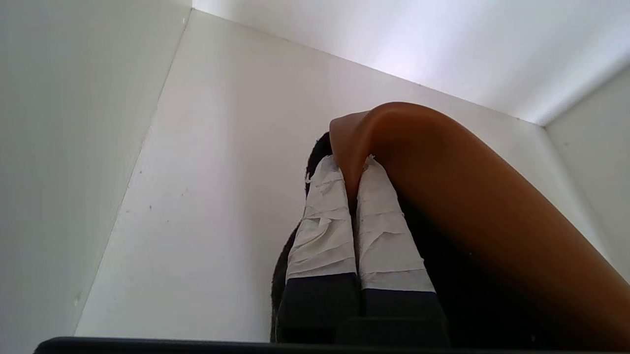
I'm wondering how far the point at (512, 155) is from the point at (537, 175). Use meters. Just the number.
0.060
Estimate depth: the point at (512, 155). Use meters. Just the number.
0.599
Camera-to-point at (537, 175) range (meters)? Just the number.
0.596
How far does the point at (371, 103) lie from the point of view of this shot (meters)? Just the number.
0.535
